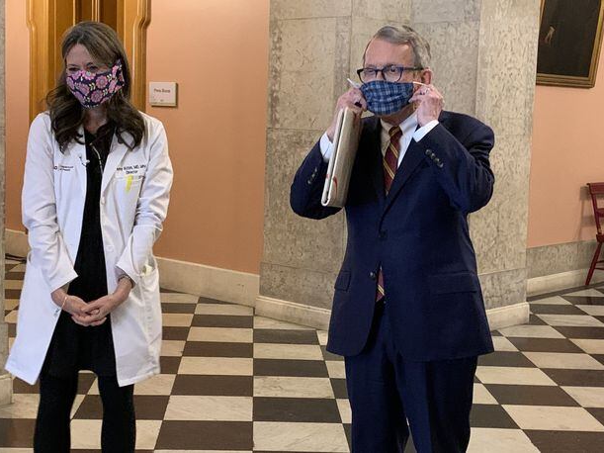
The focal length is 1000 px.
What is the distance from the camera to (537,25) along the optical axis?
7344 mm

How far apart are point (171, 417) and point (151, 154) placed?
2007mm

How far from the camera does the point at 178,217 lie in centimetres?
843

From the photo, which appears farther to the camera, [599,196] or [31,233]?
[599,196]

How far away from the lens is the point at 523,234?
7518mm

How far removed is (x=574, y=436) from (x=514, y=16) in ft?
10.9

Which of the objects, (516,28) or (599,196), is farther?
(599,196)

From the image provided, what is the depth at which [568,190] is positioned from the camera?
9.24 m

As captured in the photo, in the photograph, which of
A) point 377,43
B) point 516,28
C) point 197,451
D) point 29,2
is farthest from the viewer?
point 29,2

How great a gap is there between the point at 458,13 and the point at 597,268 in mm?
3463

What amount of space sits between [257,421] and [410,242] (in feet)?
7.78

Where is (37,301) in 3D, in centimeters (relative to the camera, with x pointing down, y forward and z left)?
(24, 326, 87)

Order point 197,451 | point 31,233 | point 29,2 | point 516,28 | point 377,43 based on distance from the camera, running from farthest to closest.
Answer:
1. point 29,2
2. point 516,28
3. point 197,451
4. point 31,233
5. point 377,43

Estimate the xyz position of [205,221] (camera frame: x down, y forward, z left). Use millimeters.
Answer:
(-45, 8223, 797)

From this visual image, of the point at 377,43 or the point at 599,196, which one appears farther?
the point at 599,196

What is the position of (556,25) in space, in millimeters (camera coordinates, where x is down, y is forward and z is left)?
(-1724, 8613, -2177)

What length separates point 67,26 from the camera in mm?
9405

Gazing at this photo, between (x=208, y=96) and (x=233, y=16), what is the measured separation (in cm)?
68

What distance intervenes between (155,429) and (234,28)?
3.95m

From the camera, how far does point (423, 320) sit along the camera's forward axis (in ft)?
9.25

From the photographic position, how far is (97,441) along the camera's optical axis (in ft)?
15.0

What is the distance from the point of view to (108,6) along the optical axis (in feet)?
29.8

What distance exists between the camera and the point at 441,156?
108 inches
